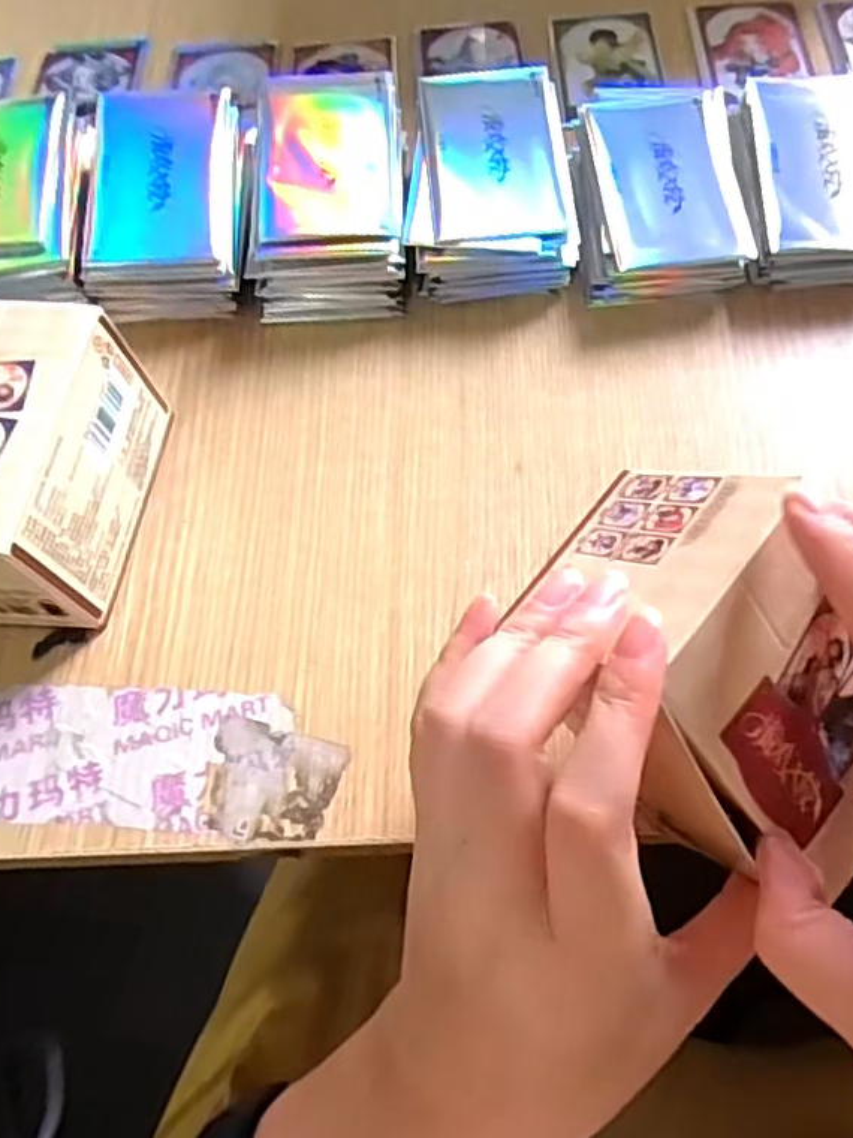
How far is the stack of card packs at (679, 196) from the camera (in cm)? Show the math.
Edge pixels: (668, 86), (668, 296)
Real size ~ 9.6 cm
Size in the image = 296 - 86 = 210 px
Focal length ~ 840 px
Depth = focal length * real size / size in the image = 840 * 9.6 / 210 = 38.4 cm
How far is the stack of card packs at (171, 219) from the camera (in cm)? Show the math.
Edge pixels: (159, 90), (159, 321)
Real size ~ 10.6 cm
Size in the image = 321 - 90 = 231 px
Depth = focal length * real size / size in the image = 840 * 10.6 / 231 = 38.5 cm
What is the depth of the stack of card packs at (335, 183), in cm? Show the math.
Edge pixels: (319, 75), (327, 322)
Real size ~ 11.3 cm
Size in the image = sqrt((327 - 319)**2 + (322 - 75)**2) = 247 px
Depth = focal length * real size / size in the image = 840 * 11.3 / 247 = 38.4 cm
